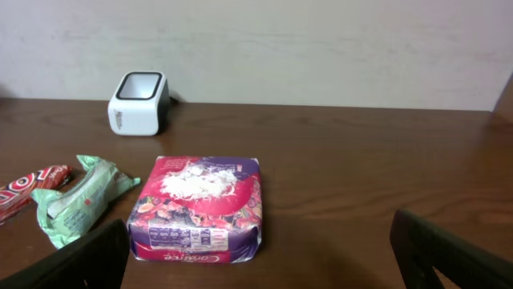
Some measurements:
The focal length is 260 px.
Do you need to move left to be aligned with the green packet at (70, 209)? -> Yes.
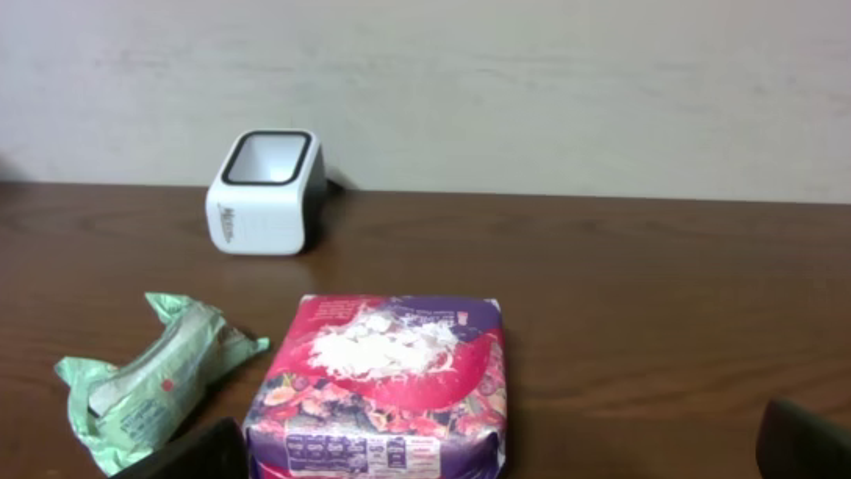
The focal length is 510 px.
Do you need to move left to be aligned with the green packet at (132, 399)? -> Yes.
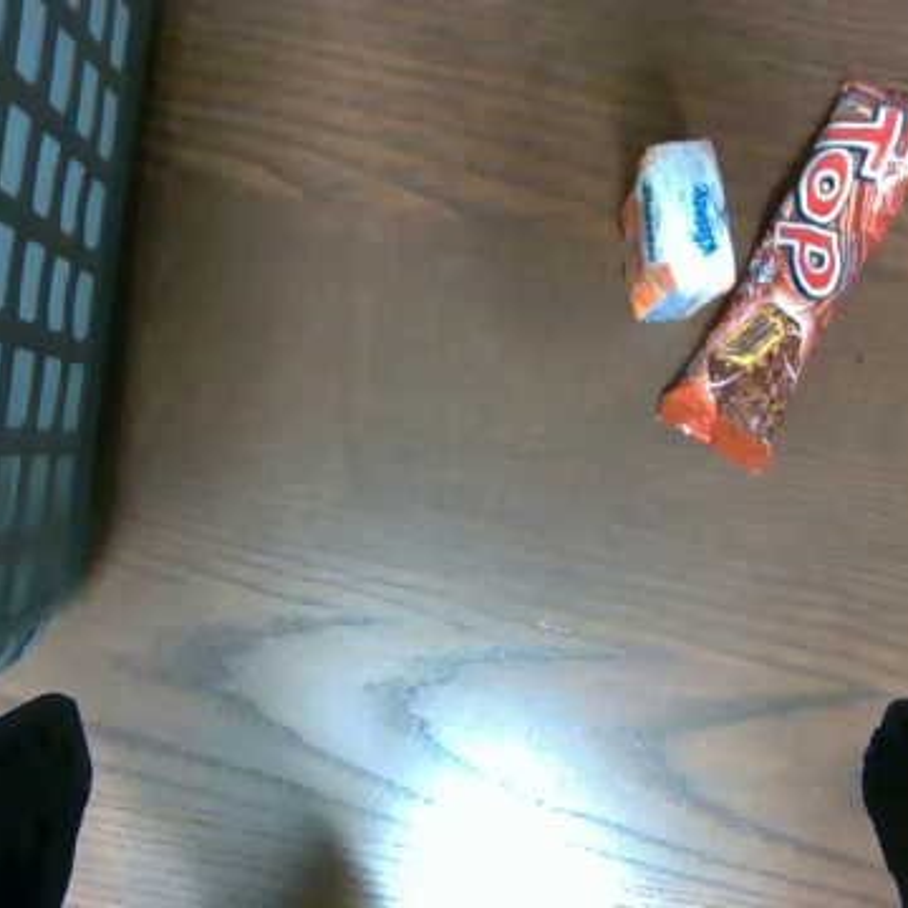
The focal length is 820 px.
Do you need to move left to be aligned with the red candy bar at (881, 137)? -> No.
